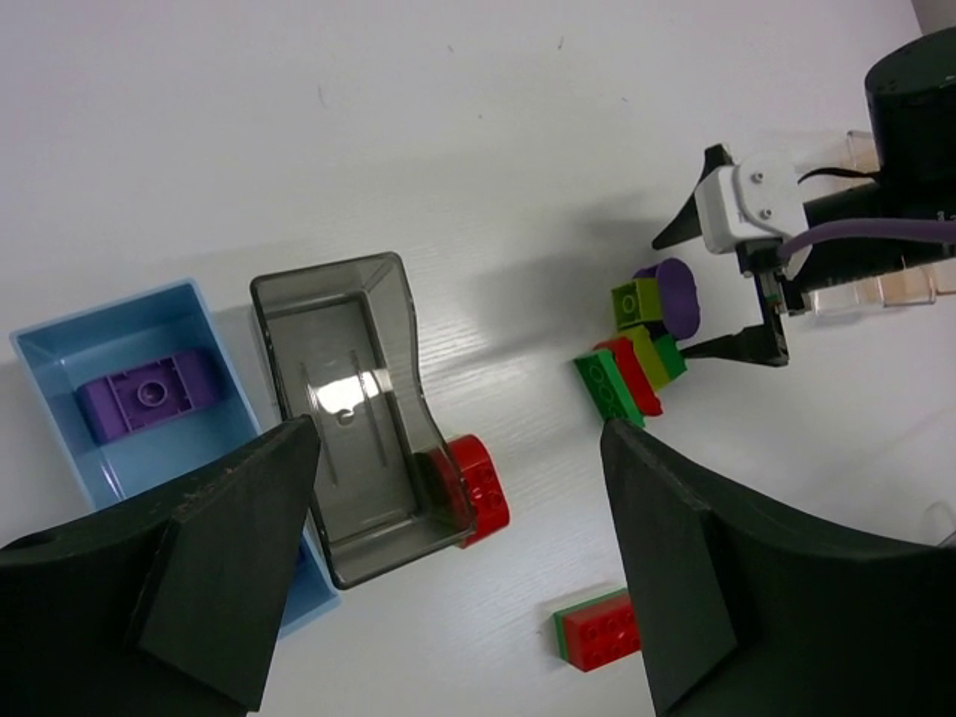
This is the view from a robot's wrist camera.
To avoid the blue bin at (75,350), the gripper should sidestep right.
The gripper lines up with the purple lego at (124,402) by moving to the left.
